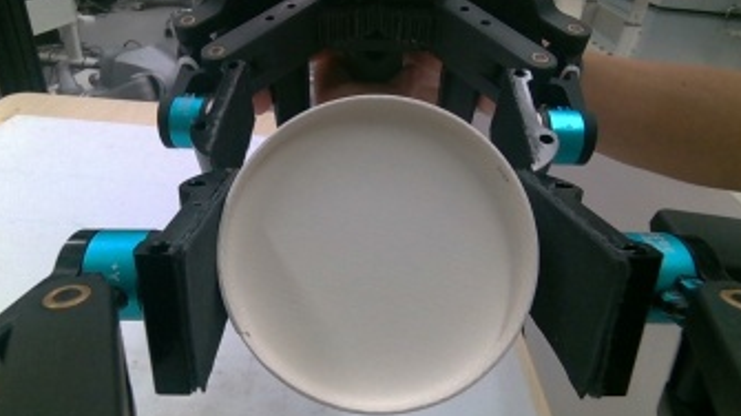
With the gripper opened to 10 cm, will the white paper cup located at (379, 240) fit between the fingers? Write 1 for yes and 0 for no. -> 1
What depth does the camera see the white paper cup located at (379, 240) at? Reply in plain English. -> Measured from the camera, the white paper cup located at (379, 240) is 8.9 cm away.
